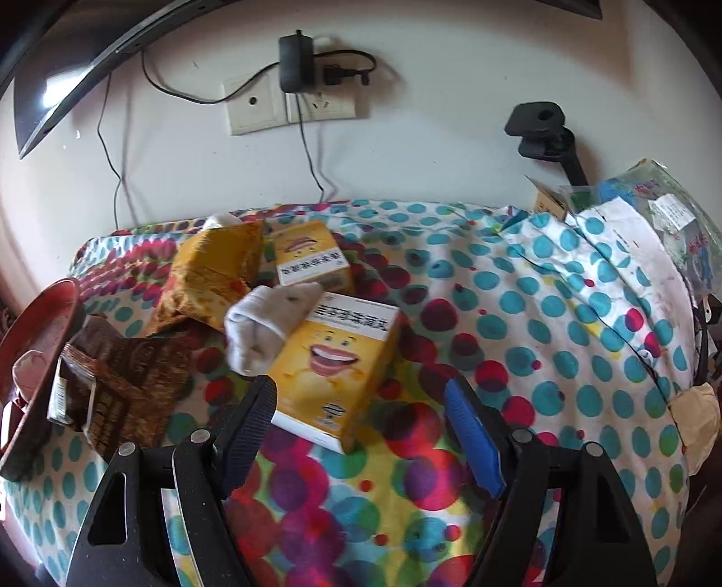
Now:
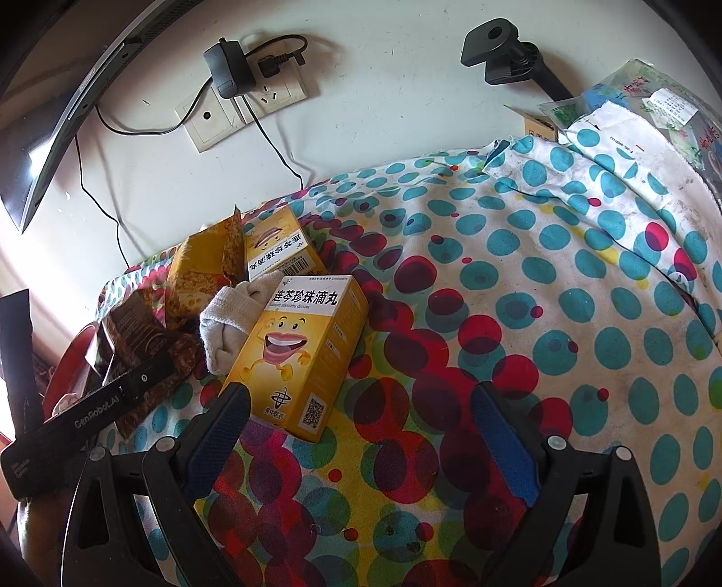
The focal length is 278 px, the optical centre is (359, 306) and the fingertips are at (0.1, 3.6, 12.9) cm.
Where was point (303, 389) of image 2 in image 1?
[356, 403]
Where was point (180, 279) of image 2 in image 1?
[191, 271]
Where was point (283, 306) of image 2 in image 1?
[328, 321]
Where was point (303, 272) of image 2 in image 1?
[337, 290]
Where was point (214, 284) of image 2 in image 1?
[227, 287]
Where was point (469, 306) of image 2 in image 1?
[483, 351]
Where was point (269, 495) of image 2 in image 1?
[292, 503]
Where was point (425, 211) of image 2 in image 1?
[449, 259]
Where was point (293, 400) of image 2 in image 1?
[347, 413]
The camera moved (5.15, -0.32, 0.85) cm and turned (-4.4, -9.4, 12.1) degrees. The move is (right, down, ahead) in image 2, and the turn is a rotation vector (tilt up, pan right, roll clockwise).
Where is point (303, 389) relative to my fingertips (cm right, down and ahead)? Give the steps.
Same point in image 1: (356, 403)
Lens distortion: small
Without the rotation = (356, 403) rotated by (4.4, 9.4, -12.1) degrees = (419, 375)
Disparity in x = 419 - 303 = 116 px
Pixels from centre = 419 - 359 = 60 px
Depth = (focal length · move right - pixels from centre · move ahead) / disparity = (278 · 5.15 - 60 · 0.85) / 116 = (1431.7 - 51) / 116 = 1380.7 / 116 = 11.9 cm
Right of the camera ≈ -2.5 cm
Down from the camera ≈ 3.7 cm
From the fingertips = (right, down, depth) - fingertips = (-2.5, 3.7, 11.9) - (0.1, 3.6, 12.9) = (-2.6, 0.1, -1.0) cm
Would closing now pinch that exact spot? maybe
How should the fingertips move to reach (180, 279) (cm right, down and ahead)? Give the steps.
Same point in image 1: (191, 271)
Lens distortion: too large to triangulate
Depth ≈ 19.4 cm
Right of the camera ≈ -14.8 cm
Down from the camera ≈ -2.3 cm
From the fingertips = (right, down, depth) - fingertips = (-14.8, -2.3, 19.4) - (0.1, 3.6, 12.9) = (-14.9, -5.9, 6.5) cm
Would closing now pinch that exact spot? no
